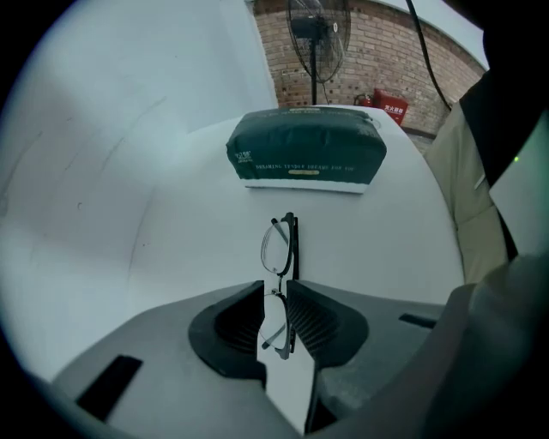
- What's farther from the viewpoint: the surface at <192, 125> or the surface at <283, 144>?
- The surface at <192, 125> is further away.
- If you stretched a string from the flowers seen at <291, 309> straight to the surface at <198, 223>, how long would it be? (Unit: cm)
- I can't see the flowers here.
